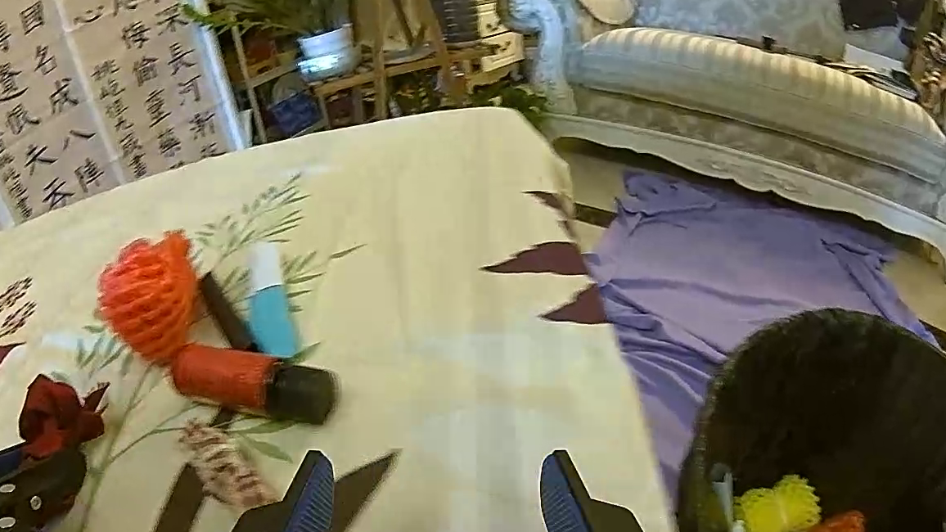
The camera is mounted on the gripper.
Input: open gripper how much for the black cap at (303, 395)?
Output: 26 mm.
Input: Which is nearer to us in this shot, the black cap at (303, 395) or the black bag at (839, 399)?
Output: The black cap.
